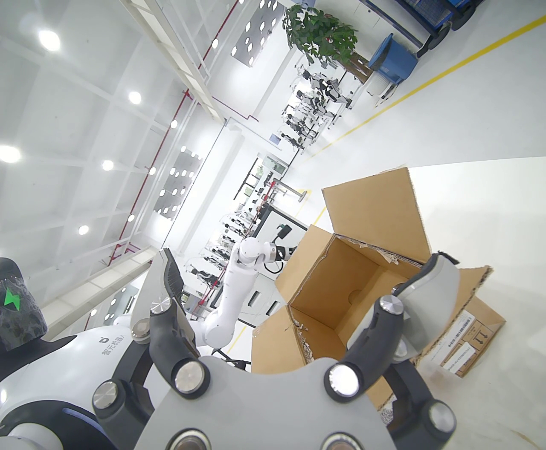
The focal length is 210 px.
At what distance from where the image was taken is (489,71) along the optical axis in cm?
141.3

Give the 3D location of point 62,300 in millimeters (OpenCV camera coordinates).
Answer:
(-3753, 1528, 3163)

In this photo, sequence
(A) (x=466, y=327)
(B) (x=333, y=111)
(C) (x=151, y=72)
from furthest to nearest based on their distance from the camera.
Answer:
(B) (x=333, y=111) > (C) (x=151, y=72) > (A) (x=466, y=327)

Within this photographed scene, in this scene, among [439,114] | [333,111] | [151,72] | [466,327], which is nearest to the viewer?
[466,327]

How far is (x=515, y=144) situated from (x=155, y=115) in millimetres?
4603

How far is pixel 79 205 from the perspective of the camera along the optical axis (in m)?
3.031

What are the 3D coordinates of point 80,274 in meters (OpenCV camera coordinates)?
(-3.793, 1.186, 3.595)

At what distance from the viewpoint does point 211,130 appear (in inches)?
189.19

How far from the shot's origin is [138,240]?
4986 mm

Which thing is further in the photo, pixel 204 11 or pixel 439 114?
pixel 204 11

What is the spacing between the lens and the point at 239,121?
4.815 metres

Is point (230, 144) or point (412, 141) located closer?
point (412, 141)

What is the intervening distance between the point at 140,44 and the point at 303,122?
3.184m

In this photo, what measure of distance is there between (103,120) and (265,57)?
357.6cm

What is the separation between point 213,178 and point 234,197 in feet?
2.205

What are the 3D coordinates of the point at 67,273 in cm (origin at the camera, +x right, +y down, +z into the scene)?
(-374.2, 108.6, 329.0)

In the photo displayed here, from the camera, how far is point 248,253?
65.9 cm

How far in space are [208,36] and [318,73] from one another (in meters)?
2.183

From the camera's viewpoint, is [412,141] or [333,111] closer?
[412,141]

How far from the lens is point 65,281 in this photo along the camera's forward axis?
3.328 meters

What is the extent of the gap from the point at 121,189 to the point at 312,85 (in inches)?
170.08

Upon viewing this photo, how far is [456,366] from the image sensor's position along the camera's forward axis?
282 mm

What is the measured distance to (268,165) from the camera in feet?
16.091
